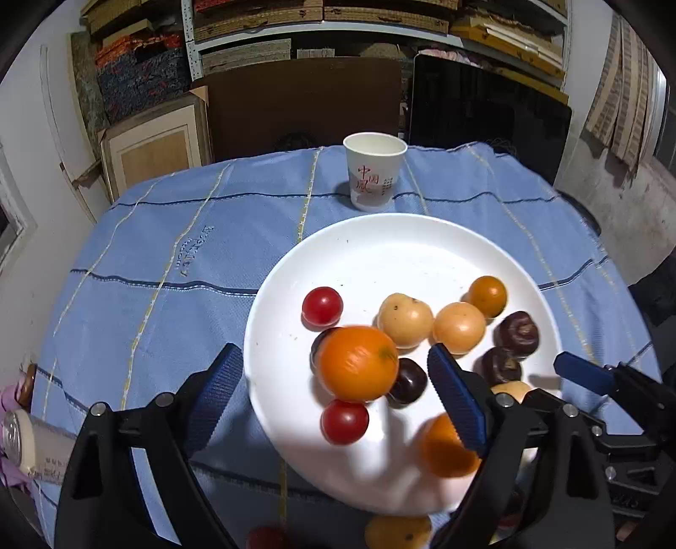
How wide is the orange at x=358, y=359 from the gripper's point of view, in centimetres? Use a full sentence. A grasp on the orange at x=358, y=359 requires a jaw opening of about 4.6 cm.
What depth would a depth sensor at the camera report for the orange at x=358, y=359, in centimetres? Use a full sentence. The picture puts the orange at x=358, y=359 at a depth of 13.0 cm.
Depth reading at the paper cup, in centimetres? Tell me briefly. The paper cup is at a depth of 24.4 cm.
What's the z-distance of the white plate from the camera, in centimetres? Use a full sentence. Measured from the camera, the white plate is 24.8 cm away.
